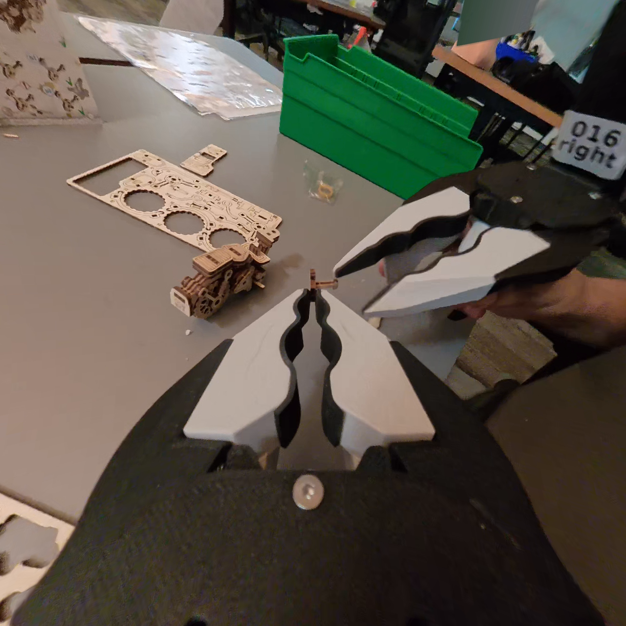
the surface at column 105, row 338 distance from lens: 0.17 m
depth margin the surface at column 105, row 201 over the surface at column 263, row 446: 0.16 m
the surface at column 570, row 79 depth estimate: 1.02 m
nearer to lens (the surface at column 440, row 442 / the surface at column 595, row 284): the surface at column 440, row 442
the surface at column 96, row 291 depth: 0.18 m
the surface at column 105, row 201–the surface at column 263, row 446 distance: 0.26 m
dist the surface at column 595, row 284 to the surface at column 105, row 338: 0.36 m
Euclidean the surface at column 570, row 79–the surface at column 440, row 442: 1.65 m
